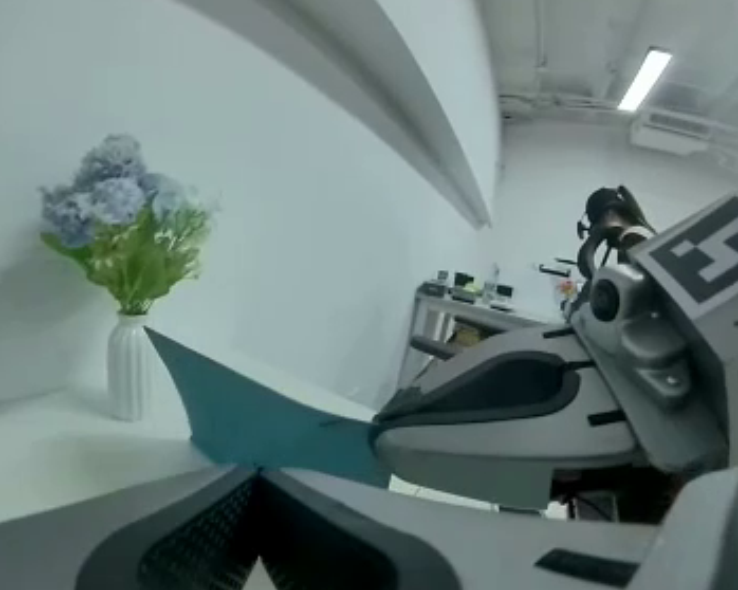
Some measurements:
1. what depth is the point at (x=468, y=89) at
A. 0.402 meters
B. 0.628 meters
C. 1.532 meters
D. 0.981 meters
C
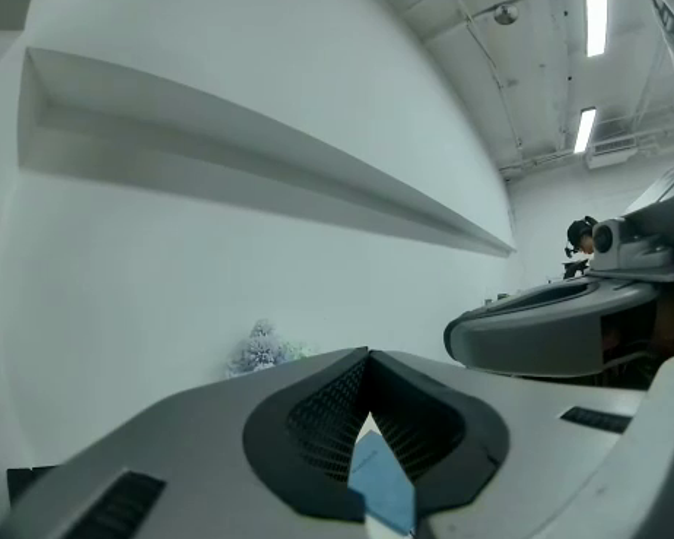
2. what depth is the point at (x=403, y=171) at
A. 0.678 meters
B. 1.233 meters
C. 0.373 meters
A
